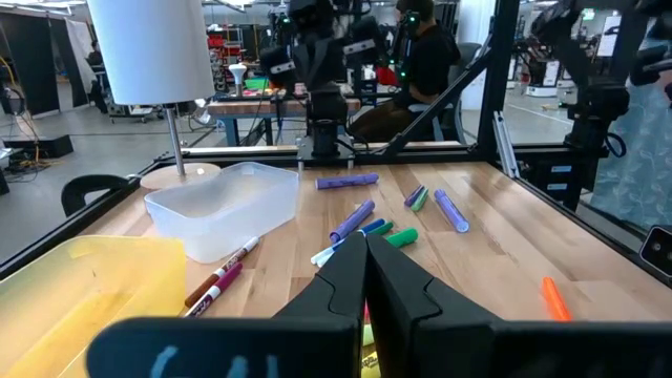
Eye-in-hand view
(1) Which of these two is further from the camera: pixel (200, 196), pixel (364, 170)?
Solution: pixel (364, 170)
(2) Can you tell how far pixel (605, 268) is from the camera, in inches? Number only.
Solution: 15.2
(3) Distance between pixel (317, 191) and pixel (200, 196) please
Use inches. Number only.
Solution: 7.8
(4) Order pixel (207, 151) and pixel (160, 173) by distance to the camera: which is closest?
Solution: pixel (160, 173)
